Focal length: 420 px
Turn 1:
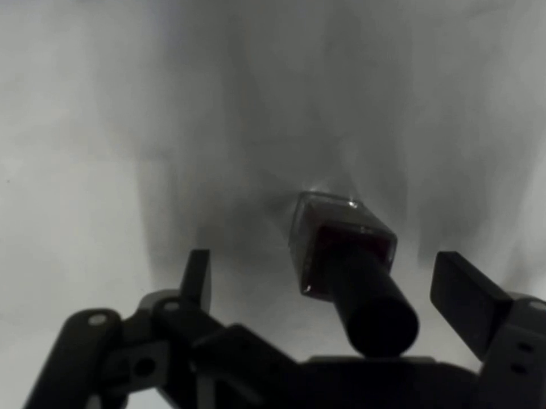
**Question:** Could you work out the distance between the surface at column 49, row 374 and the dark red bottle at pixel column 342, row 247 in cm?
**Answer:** 8.7

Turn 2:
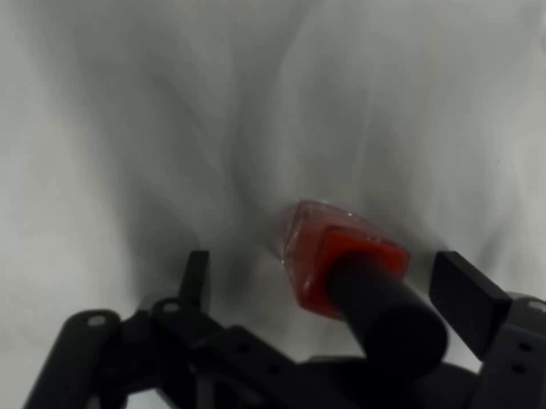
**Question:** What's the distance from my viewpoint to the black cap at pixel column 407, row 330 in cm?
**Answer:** 8.6

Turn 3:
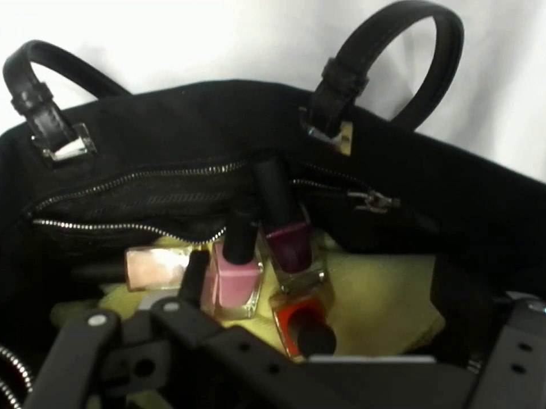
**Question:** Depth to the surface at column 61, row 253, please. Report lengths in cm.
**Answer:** 23.6

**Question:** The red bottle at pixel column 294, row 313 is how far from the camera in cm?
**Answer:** 22.1

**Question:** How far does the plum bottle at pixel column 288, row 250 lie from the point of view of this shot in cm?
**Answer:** 22.3

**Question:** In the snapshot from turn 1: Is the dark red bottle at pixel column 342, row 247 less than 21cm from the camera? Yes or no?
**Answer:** yes

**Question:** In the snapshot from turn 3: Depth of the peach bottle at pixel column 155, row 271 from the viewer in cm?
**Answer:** 24.6

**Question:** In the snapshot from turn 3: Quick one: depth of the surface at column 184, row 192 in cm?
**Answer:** 22.4

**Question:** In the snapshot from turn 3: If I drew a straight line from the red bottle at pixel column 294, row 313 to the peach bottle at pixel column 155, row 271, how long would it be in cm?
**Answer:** 8.7

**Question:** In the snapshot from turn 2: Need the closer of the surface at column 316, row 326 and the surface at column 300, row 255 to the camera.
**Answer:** surface at column 300, row 255

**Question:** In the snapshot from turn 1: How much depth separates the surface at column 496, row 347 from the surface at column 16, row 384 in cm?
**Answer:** 9.3

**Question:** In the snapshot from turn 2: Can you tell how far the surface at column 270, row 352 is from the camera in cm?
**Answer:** 9.0

